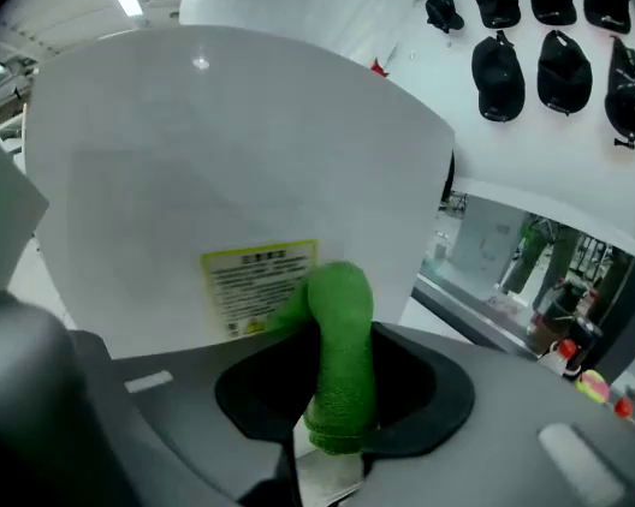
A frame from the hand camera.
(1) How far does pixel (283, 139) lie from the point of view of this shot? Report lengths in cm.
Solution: 7 centimetres
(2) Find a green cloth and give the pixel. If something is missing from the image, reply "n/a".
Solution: (342, 340)
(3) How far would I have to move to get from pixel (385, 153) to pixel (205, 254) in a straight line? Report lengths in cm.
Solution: 11 centimetres
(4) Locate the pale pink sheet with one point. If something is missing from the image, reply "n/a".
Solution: n/a
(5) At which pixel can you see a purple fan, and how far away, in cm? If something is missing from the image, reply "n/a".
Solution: n/a
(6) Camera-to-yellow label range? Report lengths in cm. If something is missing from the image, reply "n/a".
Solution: 9 centimetres
